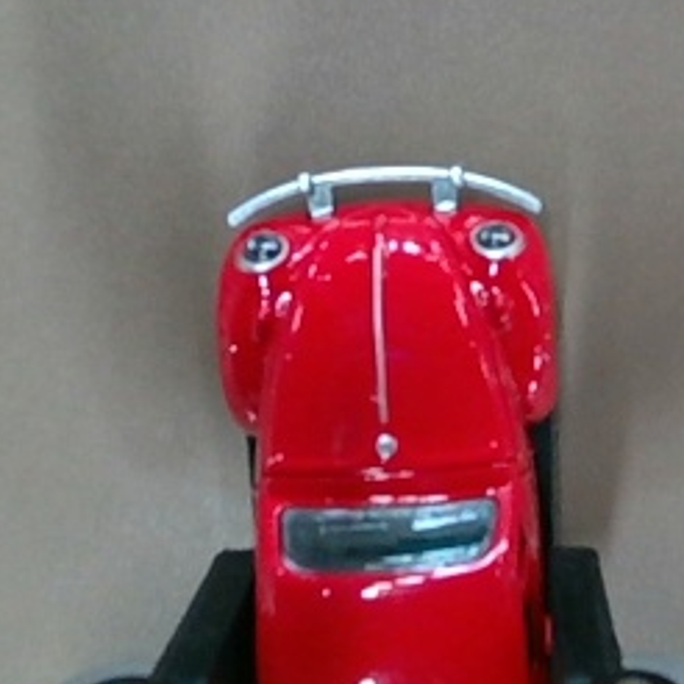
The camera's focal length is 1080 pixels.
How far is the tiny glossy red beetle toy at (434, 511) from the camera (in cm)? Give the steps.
Physical size ≈ 3.6 cm
Opposite edges: (257, 511), (543, 511)
Size in the image = 543 - 257 = 286 px
Depth = focal length · physical size / size in the image = 1080 · 3.6 / 286 = 13.6 cm
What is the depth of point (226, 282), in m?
0.142
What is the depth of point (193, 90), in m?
0.155
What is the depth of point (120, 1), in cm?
15.3
